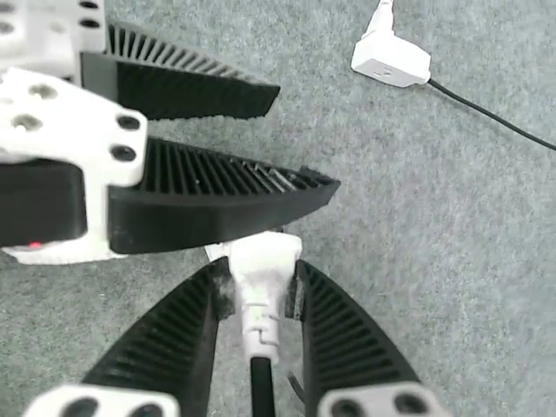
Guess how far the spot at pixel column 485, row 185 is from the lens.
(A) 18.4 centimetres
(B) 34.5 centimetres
(B)
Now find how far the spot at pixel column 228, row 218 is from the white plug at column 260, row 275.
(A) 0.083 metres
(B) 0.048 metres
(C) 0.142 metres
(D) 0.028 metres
(D)
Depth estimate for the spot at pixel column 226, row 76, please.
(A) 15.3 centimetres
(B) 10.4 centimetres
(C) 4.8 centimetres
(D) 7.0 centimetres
(A)
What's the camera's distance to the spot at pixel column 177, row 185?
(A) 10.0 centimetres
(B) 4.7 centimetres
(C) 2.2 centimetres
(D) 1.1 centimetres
(A)
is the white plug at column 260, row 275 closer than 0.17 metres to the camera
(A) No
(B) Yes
(B)
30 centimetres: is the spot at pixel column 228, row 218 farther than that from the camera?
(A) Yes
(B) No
(B)
